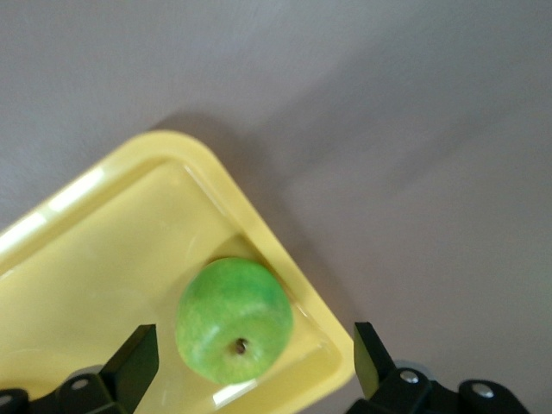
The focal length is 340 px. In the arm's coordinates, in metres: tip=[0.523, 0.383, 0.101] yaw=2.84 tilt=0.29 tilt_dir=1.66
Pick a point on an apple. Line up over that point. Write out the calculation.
Apple: pixel (235, 318)
Going straight down, the gripper lands at: (247, 238)
Error right in the image ≈ -0.011 m
Error up in the image ≈ -0.024 m
Image right, in the arm's axes = (cos(yaw), sin(yaw)) = (cos(2.84), sin(2.84)) = (-0.955, 0.297)
Image up, in the arm's axes = (-sin(yaw), cos(yaw)) = (-0.297, -0.955)
Move = error right × image right + error up × image up = -0.011 × (-0.955, 0.297) + (-0.024) × (-0.297, -0.955) = (0.018, 0.020) m
New position = tip + move = (0.523, 0.383) + (0.018, 0.020) = (0.541, 0.403) m
Distance to move = √(0.018² + 0.020²) = 0.027 m
Lined up before moving (within 0.02 m)? 0.027 ≥ 0.02, so no
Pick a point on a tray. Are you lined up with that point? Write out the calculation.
Tray: pixel (95, 267)
Going straight down, the gripper lands at: (247, 238)
Error right in the image ≈ -0.115 m
Error up in the image ≈ -0.018 m
Image right, in the arm's axes = (cos(yaw), sin(yaw)) = (cos(2.84), sin(2.84)) = (-0.955, 0.297)
Image up, in the arm's axes = (-sin(yaw), cos(yaw)) = (-0.297, -0.955)
Move = error right × image right + error up × image up = -0.115 × (-0.955, 0.297) + (-0.018) × (-0.297, -0.955) = (0.115, -0.017) m
New position = tip + move = (0.523, 0.383) + (0.115, -0.017) = (0.638, 0.366) m
Distance to move = √(0.115² + (-0.017)²) = 0.116 m
Lined up (within 0.02 m)? 0.116 ≥ 0.02, so no
